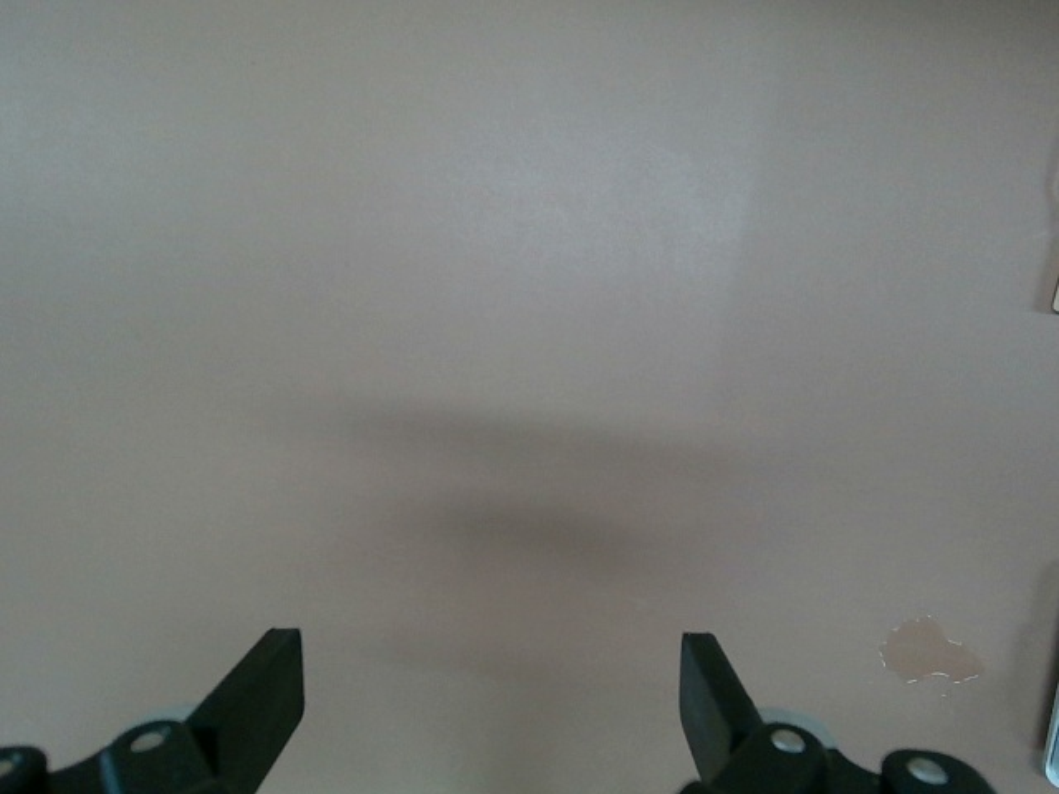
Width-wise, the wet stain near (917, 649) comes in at 0.051m.
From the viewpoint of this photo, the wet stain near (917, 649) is 0.555m away.
